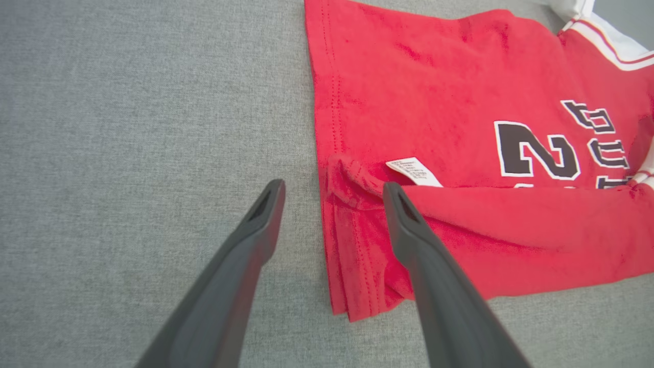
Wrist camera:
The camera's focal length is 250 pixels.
**distance from camera to the surface at (102, 201)? Use a full sentence.**
The picture puts the surface at (102, 201) at a depth of 13.6 cm.

**Can you estimate how far the garment @ (460, 102) is from the surface at (78, 349)? Use a full sentence.**
distance from the surface at (78, 349) to the garment @ (460, 102) is roughly 27.9 cm

**In this picture, how far from the camera is the surface at (137, 127)? Use a full sentence.**
The scene depth at the surface at (137, 127) is 14.6 cm.

**The surface at (137, 127) is how far from the surface at (236, 193)? Use a full sentence.**
The actual distance between the surface at (236, 193) and the surface at (137, 127) is close to 7.1 cm.

**The garment @ (460, 102) is how far from the camera? Use a full sentence.**
In this image, the depth of the garment @ (460, 102) is roughly 18.5 cm.

